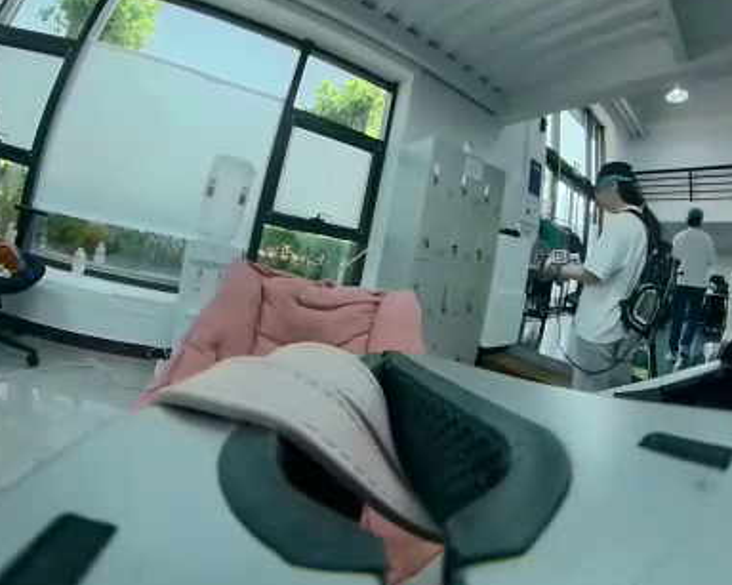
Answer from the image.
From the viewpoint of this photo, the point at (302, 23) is 5.1 feet away.
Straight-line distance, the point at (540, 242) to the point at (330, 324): 11.9 feet.
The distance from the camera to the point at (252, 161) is 6.4 feet.
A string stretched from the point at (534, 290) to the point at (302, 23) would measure 12.2 feet.
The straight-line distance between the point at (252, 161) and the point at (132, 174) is 2.9 feet.
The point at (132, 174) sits 5.1 feet from the camera.
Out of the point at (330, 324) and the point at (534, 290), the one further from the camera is the point at (534, 290).
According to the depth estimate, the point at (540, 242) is 11.5 feet from the camera.
